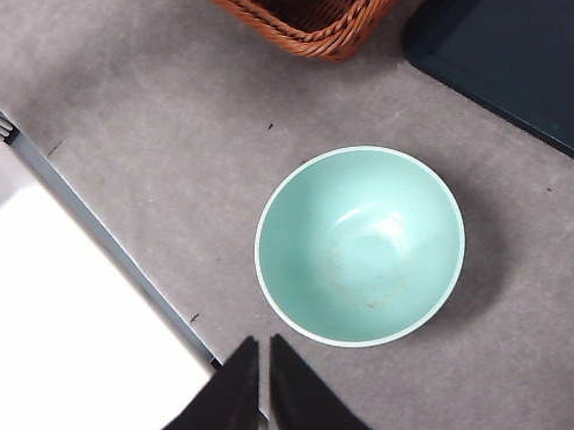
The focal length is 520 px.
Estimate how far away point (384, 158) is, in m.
0.312
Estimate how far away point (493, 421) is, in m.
0.296
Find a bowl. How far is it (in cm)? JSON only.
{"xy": [360, 244], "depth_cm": 34.7}
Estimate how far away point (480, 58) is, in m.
0.359
